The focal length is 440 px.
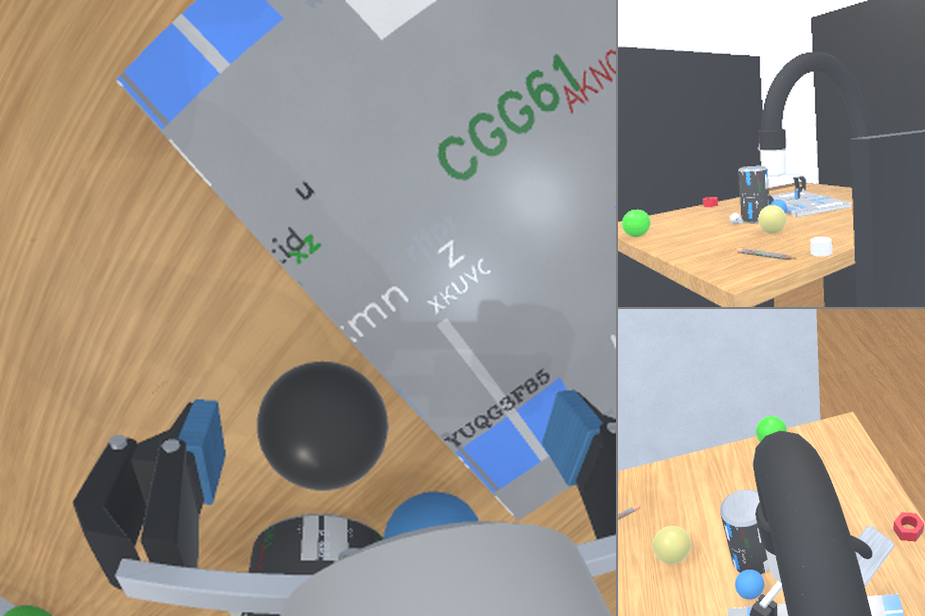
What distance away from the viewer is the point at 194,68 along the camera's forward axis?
0.373 ft

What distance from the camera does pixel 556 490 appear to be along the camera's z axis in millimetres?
164

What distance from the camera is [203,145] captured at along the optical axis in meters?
0.12

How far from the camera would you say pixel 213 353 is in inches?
6.25

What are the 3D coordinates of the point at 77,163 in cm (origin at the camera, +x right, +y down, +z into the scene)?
(-8.1, -5.0, 13.6)

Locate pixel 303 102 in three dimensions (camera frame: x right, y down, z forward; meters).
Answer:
(-0.002, -0.058, 0.116)

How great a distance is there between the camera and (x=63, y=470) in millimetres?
188

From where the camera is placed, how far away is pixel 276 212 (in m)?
0.13

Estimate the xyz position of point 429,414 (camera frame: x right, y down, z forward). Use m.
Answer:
(0.043, 0.038, 0.151)

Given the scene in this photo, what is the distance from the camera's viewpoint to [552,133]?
0.11 meters

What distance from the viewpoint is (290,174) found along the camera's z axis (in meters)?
0.12

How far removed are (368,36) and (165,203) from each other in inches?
3.26

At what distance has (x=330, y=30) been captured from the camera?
10.8 centimetres

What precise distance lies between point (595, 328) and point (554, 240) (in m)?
0.04
